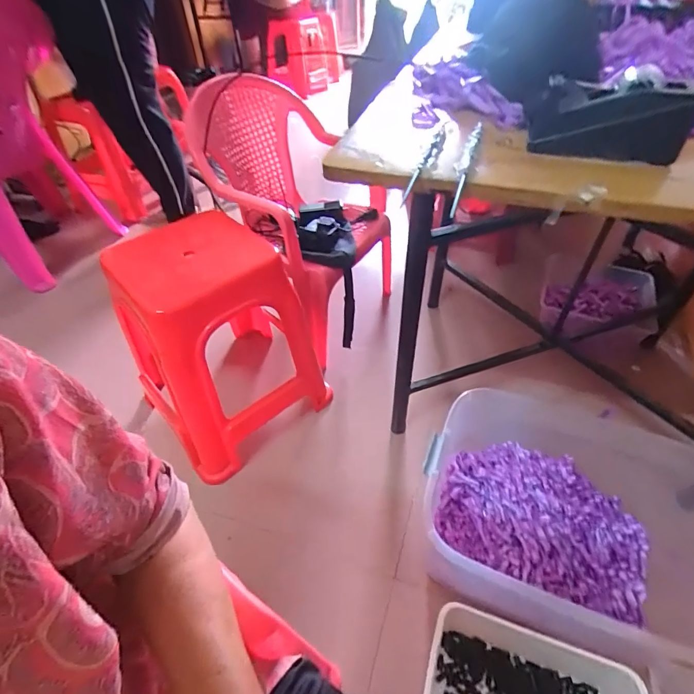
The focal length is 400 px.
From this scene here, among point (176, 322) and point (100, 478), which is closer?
point (100, 478)

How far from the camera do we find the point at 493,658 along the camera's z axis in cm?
70.8

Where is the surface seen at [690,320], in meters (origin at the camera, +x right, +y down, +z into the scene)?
(0.933, -0.072, 1.097)

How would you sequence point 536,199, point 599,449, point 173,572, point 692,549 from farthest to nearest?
1. point 599,449
2. point 692,549
3. point 536,199
4. point 173,572

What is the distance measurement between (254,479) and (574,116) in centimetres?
92.4

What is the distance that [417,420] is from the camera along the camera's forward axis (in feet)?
3.665

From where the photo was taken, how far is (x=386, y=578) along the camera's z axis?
83.5cm

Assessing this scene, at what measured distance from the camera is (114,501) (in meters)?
0.258

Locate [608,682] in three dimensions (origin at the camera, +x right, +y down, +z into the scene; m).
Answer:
(0.429, 0.550, 0.661)

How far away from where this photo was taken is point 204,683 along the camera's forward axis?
0.267 meters

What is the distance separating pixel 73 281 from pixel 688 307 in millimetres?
2271

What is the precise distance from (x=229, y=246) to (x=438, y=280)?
0.732m

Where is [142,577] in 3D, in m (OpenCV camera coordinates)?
(-0.157, 0.177, 0.310)

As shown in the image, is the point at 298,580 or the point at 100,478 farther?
the point at 298,580

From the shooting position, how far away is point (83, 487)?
0.243 m

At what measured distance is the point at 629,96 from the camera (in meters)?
0.413

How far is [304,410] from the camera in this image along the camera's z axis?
1101 millimetres

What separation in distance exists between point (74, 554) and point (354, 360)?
3.108 ft

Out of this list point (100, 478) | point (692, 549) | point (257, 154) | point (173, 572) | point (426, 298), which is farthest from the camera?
point (426, 298)

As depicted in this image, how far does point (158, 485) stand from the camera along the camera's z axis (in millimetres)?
327

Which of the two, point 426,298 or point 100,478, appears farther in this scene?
point 426,298

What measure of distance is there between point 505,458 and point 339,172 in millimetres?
681

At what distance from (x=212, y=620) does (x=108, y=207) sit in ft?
6.176
